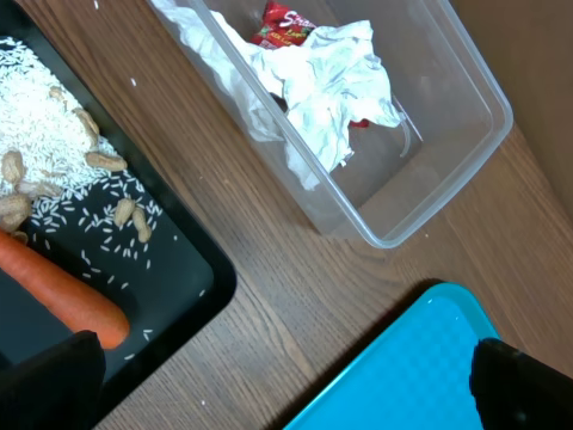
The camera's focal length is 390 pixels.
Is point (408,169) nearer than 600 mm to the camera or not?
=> yes
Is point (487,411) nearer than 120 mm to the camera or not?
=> yes
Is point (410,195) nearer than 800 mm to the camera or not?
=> yes
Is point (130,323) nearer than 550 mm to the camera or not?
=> yes
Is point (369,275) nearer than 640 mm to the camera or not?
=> yes
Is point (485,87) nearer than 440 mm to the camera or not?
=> yes
